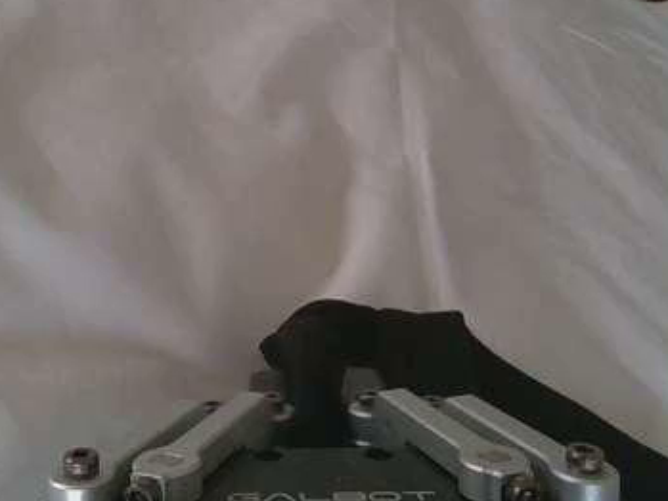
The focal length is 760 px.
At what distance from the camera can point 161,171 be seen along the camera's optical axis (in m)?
0.262

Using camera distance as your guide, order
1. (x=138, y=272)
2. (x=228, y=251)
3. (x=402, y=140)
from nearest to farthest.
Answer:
(x=138, y=272)
(x=228, y=251)
(x=402, y=140)

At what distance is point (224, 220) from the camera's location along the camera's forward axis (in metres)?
0.259

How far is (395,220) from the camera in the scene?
1.013 feet

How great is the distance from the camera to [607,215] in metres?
0.434

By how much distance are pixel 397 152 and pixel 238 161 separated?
0.093 meters

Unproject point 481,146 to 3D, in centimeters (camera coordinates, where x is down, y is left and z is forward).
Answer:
(-5.6, -7.8, 41.2)

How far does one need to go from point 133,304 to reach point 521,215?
0.730 feet

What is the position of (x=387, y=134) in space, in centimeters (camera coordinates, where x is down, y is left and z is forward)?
(-5.6, -2.5, 36.4)

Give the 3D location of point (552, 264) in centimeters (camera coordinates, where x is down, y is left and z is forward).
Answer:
(0.6, -9.8, 35.4)

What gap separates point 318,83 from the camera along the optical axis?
37.2 centimetres

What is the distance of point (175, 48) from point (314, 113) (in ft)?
0.231

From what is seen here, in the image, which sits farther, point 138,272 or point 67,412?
point 138,272

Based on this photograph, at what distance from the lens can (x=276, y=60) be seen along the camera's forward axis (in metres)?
0.372

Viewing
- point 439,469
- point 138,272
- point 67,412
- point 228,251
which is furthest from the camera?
point 228,251

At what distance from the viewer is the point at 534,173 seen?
1.398ft

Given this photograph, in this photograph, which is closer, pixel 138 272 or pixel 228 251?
pixel 138 272

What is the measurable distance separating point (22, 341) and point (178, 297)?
5.1 centimetres

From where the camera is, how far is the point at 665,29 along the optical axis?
1.120 m

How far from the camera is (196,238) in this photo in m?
0.245

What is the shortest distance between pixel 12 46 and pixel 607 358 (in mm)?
265

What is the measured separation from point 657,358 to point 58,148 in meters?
0.262

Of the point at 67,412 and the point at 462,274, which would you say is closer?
the point at 67,412
